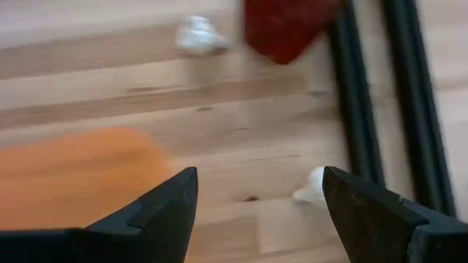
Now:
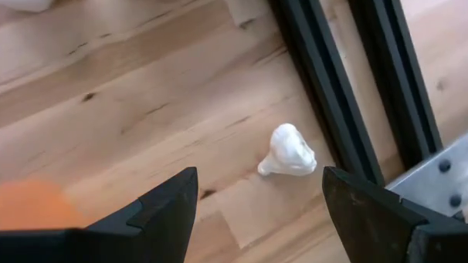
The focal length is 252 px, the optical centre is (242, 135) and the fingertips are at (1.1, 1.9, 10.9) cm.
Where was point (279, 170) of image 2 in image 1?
[310, 199]
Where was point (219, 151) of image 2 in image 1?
[270, 172]
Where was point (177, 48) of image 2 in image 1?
[267, 96]
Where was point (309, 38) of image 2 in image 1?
[358, 115]
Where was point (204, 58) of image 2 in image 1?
[281, 106]
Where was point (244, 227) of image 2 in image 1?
[269, 237]
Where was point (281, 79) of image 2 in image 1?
[331, 138]
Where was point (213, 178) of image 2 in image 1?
[259, 190]
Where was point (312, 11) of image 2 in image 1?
[363, 96]
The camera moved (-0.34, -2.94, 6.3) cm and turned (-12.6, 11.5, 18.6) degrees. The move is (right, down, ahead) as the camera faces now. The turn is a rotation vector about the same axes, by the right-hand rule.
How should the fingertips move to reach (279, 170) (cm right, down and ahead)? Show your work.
Match in image 1: (310, 199)
Lens distortion: small
Corrected for the turn = (310, 199) rotated by (12.6, -11.5, -18.6) degrees = (265, 126)
Parallax in y = 126 − 170 = -44 px
Pixels from centre = 126 − 135 = -9 px
Depth = (focal length × move down − pixels from centre × move ahead) / parallax = (252 × (-2.94) − (-9) × 6.3) / (-44) = (-740.88 − (-56.7)) / (-44) = -684.18 / (-44) = 15.5 cm
Right of the camera = (x − centre x) × depth / focal length = (279 − 242) × 15.5 / 252 = 2.3 cm
Down from the camera = (y − centre y) × depth / focal length = (170 − 135) × 15.5 / 252 = 2.2 cm
Offset = (right, down, depth) − fingertips = (2.3, 2.2, 15.5) − (1.1, 1.9, 10.9) = (1.2, 0.3, 4.6) cm
Would closing now pinch that exact spot? no
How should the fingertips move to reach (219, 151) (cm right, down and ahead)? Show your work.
Match in image 1: (270, 172)
Lens distortion: small
Corrected for the turn = (270, 172) rotated by (12.6, -11.5, -18.6) degrees = (221, 114)
Parallax in y = 114 − 151 = -37 px
Pixels from centre = 114 − 135 = -21 px
Depth = (focal length × move down − pixels from centre × move ahead) / parallax = (252 × (-2.94) − (-21) × 6.3) / (-37) = (-740.88 − (-132.3)) / (-37) = -608.58 / (-37) = 16.4 cm
Right of the camera = (x − centre x) × depth / focal length = (219 − 242) × 16.4 / 252 = -1.5 cm
Down from the camera = (y − centre y) × depth / focal length = (151 − 135) × 16.4 / 252 = 1.0 cm
Offset = (right, down, depth) − fingertips = (-1.5, 1.0, 16.4) − (1.1, 1.9, 10.9) = (-2.6, -0.9, 5.5) cm
Would closing now pinch that exact spot? no
